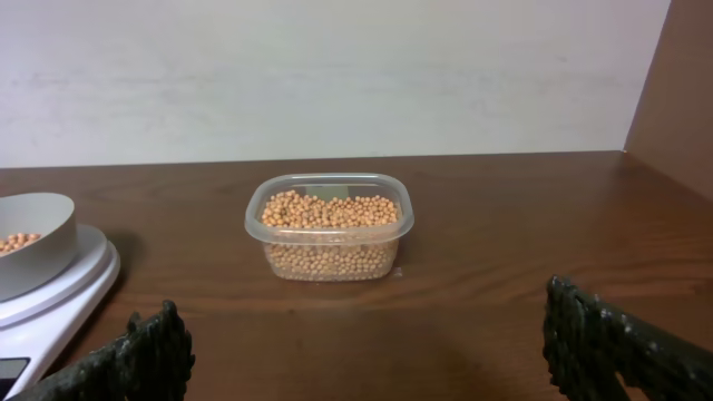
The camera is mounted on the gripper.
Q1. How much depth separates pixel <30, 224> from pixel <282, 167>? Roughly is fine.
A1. 25 cm

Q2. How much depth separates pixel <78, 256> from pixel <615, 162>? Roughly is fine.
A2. 28 cm

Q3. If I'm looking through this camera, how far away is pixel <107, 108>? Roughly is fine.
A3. 58 cm

